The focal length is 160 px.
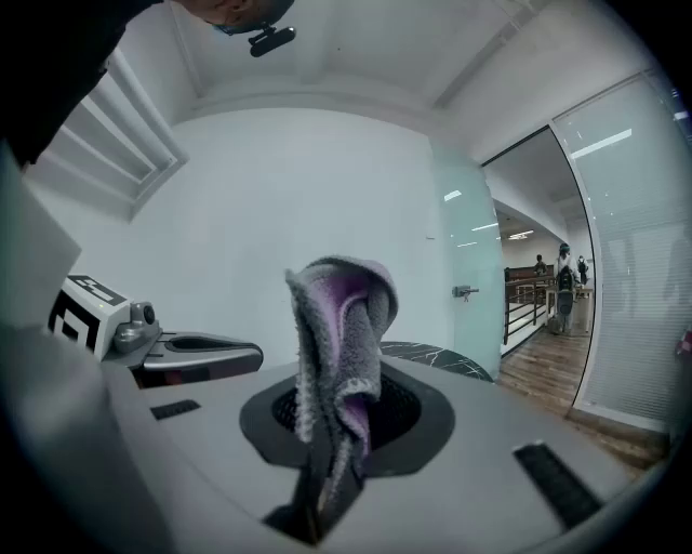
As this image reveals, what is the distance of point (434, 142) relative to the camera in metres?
1.275

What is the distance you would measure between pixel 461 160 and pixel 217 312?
2482 mm

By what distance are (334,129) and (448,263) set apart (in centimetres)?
138.8

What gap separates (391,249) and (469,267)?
0.752 meters

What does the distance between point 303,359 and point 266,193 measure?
1083 mm

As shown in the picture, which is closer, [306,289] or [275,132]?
[306,289]

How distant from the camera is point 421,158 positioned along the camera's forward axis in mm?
1208

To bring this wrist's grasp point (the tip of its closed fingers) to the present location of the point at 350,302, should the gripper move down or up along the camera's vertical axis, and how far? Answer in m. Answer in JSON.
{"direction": "up", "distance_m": 0.037}

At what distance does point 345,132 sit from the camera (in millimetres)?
1040

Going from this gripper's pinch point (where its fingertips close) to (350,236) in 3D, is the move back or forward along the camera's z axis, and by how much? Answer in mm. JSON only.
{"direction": "forward", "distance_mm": 887}

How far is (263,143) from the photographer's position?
87.8cm

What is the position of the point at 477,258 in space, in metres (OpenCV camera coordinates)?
(1.140, -0.157, 1.228)

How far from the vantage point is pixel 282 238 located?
0.886m

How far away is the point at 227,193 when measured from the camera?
0.812 meters

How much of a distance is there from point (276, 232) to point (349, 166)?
0.691 meters

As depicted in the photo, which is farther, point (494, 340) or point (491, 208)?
point (491, 208)

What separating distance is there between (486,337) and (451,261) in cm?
77.1

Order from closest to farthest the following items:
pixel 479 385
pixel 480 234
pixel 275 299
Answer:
pixel 479 385, pixel 275 299, pixel 480 234

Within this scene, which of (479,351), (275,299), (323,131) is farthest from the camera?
(479,351)

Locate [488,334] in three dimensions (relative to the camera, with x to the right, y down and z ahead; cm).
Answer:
(124.3, 52.9, 114.9)

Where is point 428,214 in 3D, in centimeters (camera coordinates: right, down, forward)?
(62.7, -48.0, 116.6)

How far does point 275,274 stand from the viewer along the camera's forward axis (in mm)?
866

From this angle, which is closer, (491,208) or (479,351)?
(479,351)

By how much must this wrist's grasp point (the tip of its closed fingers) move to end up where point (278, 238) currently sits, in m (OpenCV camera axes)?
(-0.398, -0.266, 0.774)

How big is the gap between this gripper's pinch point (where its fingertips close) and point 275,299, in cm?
86.0

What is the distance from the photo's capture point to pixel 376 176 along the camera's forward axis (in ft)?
3.531

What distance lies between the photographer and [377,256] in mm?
1031
